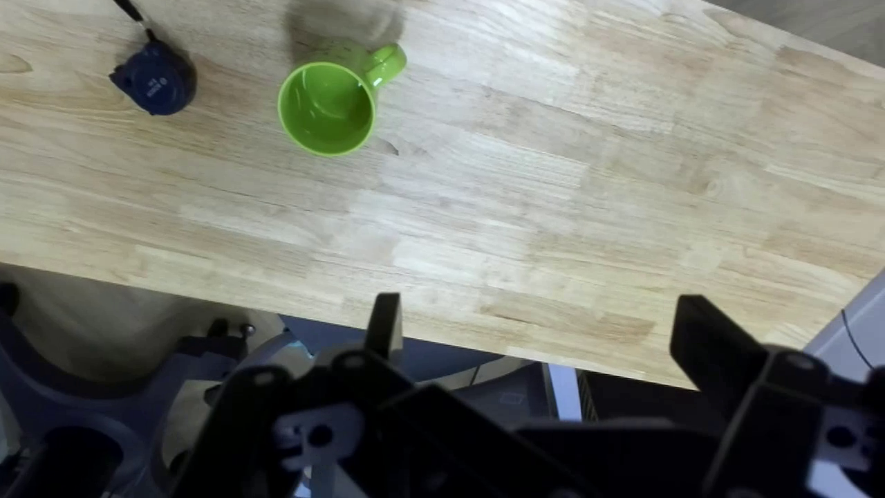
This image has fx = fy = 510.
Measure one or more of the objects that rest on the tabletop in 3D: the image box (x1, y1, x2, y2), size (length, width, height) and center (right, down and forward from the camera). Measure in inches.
- green mug: [278, 39, 407, 156], [4.6, 3.4, 3.7], [-3.9, -6.2, 19.0] in

